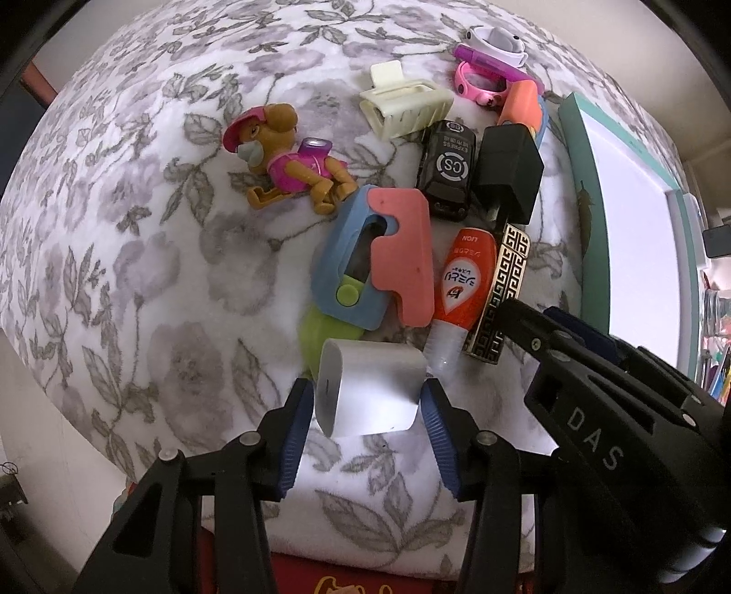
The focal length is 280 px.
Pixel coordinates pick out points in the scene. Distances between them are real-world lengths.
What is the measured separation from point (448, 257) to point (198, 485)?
14.6cm

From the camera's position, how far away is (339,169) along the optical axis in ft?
0.44

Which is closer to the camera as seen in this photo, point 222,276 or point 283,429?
point 283,429

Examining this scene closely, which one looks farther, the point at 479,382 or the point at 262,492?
the point at 479,382

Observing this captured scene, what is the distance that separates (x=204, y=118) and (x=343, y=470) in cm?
26.2

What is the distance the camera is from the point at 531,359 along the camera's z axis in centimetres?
15.2

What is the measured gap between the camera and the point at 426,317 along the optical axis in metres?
0.13

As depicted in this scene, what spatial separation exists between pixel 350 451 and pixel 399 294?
0.09m

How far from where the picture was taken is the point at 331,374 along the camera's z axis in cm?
11.4

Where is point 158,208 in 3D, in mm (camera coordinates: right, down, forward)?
(-140, -72, 143)

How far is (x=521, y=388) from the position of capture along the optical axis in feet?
0.49

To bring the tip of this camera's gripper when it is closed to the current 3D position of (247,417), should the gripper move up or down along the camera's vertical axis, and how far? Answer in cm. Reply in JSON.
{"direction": "down", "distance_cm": 2.3}

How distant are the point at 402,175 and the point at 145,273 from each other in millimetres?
175

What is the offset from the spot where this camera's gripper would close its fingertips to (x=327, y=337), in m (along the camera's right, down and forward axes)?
(-0.017, -0.023, 0.004)

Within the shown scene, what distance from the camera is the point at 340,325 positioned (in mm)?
134

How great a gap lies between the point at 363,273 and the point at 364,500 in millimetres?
130

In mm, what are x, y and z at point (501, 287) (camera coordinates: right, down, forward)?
(73, -14, 137)

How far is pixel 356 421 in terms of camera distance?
0.370ft

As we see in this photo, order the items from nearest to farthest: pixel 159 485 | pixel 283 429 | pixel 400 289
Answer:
pixel 159 485
pixel 283 429
pixel 400 289

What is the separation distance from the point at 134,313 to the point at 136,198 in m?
0.09

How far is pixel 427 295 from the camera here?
13.2 centimetres

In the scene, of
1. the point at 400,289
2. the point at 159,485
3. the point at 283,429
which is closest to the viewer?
the point at 159,485

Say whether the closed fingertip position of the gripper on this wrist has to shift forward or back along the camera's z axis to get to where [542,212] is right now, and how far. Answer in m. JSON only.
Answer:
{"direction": "forward", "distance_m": 0.028}

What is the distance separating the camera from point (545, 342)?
96 mm

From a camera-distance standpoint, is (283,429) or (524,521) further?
(524,521)

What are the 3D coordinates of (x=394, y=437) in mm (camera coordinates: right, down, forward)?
(17, 68, 144)

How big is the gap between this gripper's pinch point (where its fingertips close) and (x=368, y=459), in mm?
48
